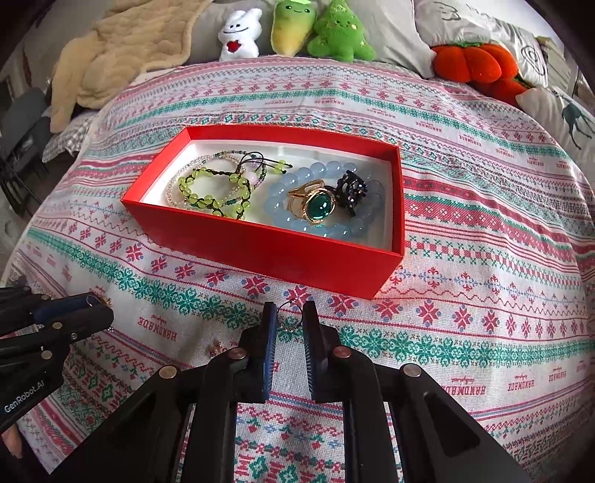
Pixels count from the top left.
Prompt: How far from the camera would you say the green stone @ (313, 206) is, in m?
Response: Approximately 0.125 metres.

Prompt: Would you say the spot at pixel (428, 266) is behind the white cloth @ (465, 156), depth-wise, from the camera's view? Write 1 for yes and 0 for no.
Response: 0

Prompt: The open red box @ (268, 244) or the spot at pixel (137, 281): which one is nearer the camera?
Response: Should be the open red box @ (268, 244).

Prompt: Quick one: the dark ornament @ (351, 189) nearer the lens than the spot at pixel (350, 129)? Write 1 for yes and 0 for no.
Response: 1

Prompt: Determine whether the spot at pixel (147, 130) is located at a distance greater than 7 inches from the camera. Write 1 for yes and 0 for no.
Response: 1

